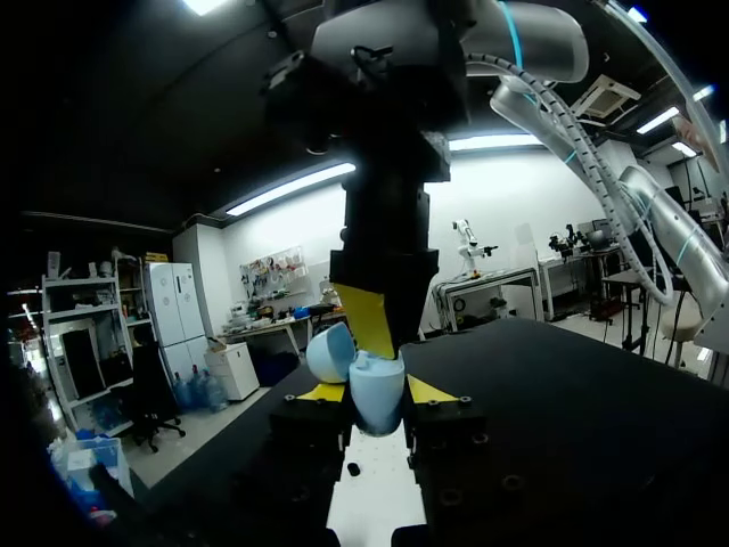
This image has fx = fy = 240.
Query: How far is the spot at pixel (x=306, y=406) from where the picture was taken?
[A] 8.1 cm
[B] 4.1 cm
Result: [A]
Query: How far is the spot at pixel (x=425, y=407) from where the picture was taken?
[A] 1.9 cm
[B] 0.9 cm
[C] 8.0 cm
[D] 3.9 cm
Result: [C]
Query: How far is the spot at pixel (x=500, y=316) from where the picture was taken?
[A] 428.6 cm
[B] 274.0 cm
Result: [B]
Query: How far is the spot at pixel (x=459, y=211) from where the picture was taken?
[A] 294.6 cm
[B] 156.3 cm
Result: [A]
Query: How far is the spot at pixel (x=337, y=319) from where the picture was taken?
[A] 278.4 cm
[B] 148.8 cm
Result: [A]
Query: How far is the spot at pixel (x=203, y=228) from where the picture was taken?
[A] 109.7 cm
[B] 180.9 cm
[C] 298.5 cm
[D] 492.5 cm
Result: [C]
